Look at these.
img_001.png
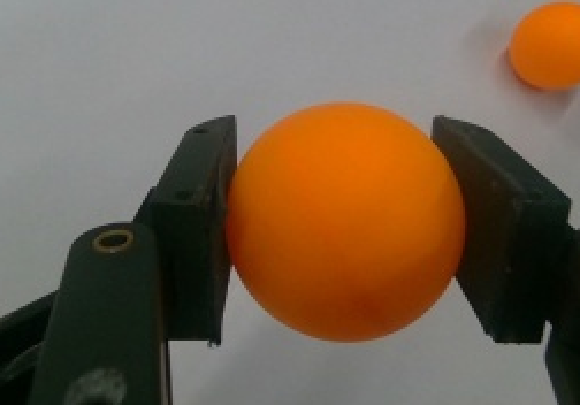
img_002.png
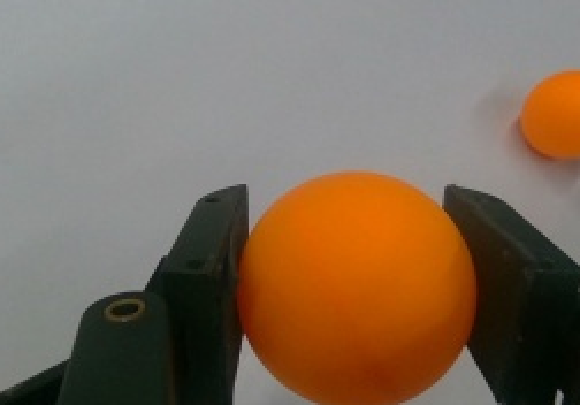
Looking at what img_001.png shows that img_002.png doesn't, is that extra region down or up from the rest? down
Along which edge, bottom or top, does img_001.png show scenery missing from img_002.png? bottom
